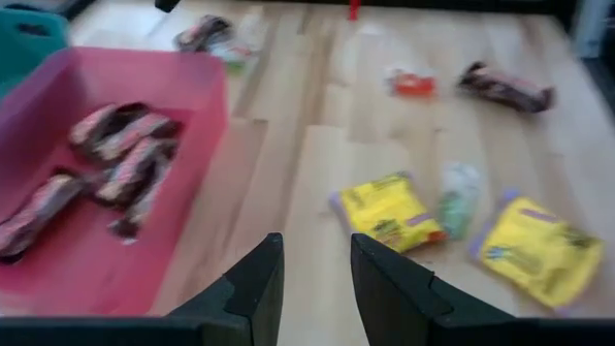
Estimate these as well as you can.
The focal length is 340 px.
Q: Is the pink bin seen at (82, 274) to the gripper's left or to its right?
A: left
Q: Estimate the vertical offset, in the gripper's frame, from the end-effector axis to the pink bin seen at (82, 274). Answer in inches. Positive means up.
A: -3.9
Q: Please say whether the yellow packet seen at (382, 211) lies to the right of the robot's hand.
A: Yes.
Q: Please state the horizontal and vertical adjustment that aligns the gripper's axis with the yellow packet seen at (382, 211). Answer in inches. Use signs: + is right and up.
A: (2.6, -2.2)
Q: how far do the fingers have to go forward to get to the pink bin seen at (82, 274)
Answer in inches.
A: 5.1
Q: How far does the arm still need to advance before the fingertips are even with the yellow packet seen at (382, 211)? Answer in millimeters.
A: 155
